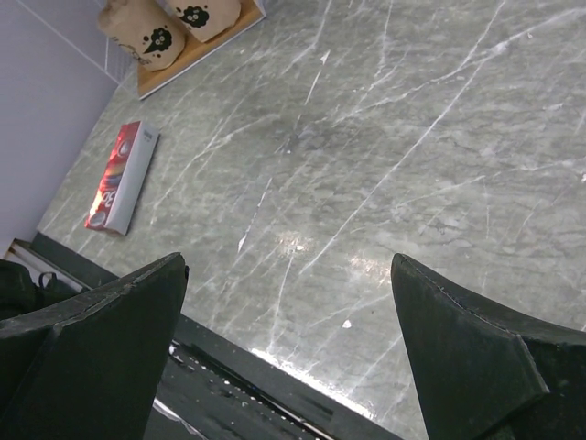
How much distance separates the camera from the spot at (404, 264)?
Answer: 133 millimetres
Compared with the spot at (545, 168), is the spot at (386, 125) closer to the camera?
Answer: no
From this vantage point, how far off is the spot at (290, 377)?
Answer: 382 millimetres
In terms of distance to the camera, which is greater: the spot at (469, 316) or the spot at (114, 68)?
Answer: the spot at (114, 68)
how far the spot at (114, 68) from the spot at (469, 316)
Answer: 924 millimetres
